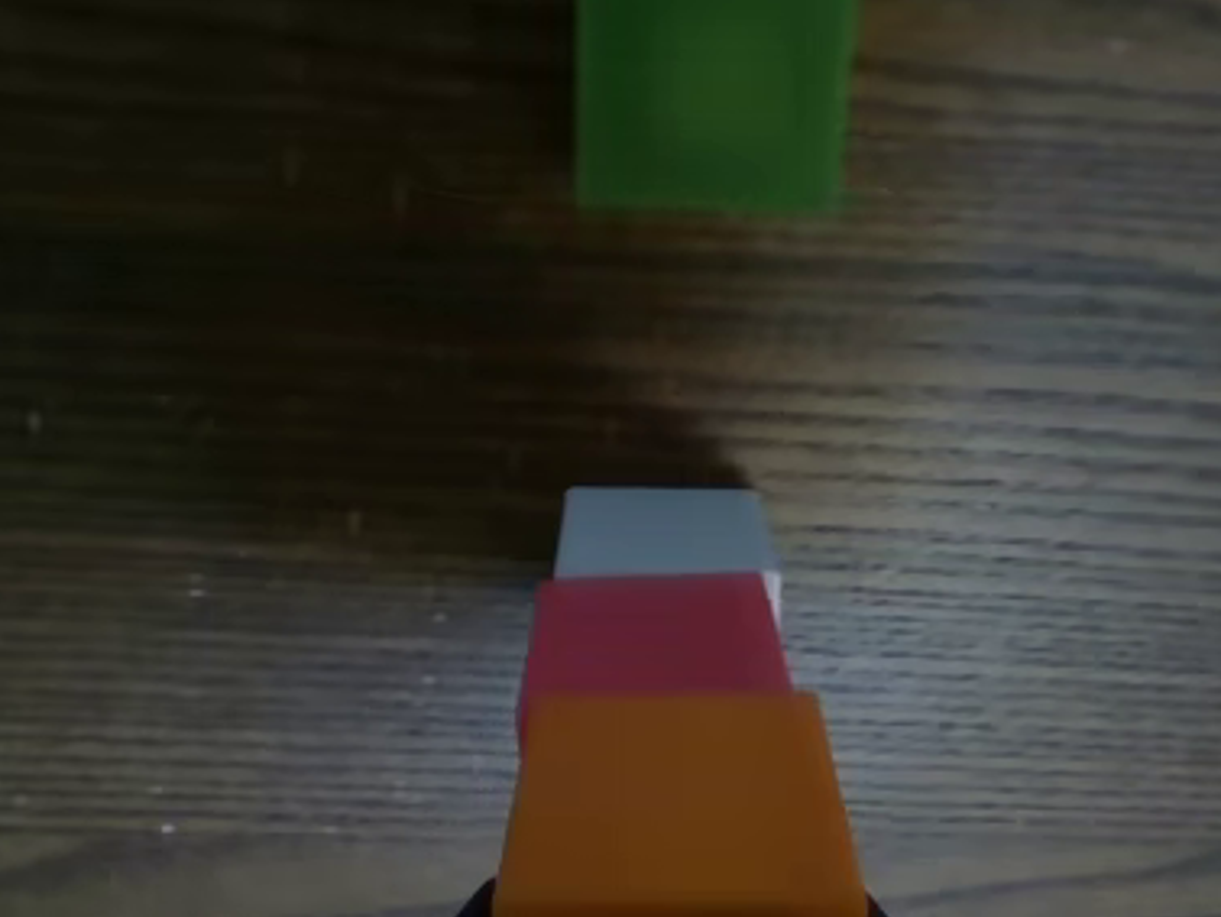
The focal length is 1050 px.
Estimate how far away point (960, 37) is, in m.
0.12
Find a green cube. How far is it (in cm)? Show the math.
Pixel: (717, 56)
Opposite edges: (578, 95), (846, 95)
Apparent span = 846 − 578 = 268 px
True span ≈ 2.5 cm
Depth = focal length × true span ÷ apparent span = 1050 × 2.5 ÷ 268 = 9.8 cm
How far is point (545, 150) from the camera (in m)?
0.12
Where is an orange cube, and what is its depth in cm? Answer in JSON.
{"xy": [678, 886], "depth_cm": 7.6}
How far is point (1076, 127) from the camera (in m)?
0.13
